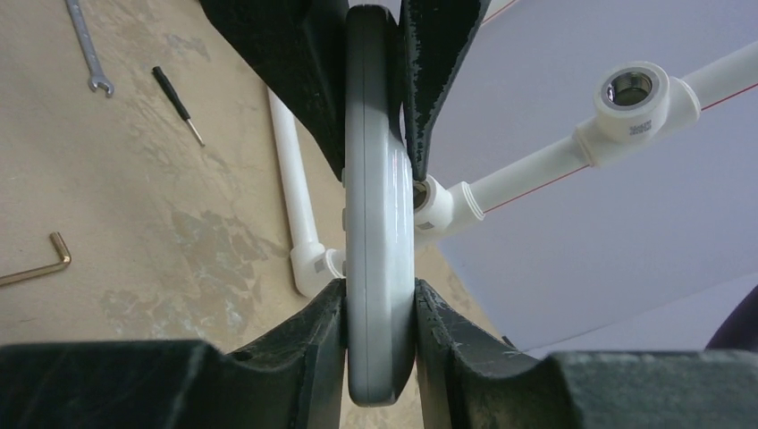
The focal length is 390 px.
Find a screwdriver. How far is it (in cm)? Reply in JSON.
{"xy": [179, 103], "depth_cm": 34.6}
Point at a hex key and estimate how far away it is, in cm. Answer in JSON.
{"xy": [41, 270], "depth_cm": 20.3}
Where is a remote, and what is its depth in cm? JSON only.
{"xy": [380, 223], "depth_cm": 11.6}
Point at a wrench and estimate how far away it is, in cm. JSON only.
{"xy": [88, 45], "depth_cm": 29.6}
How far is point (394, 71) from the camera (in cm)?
11.6
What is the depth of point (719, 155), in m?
0.624
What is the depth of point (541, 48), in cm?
62.3
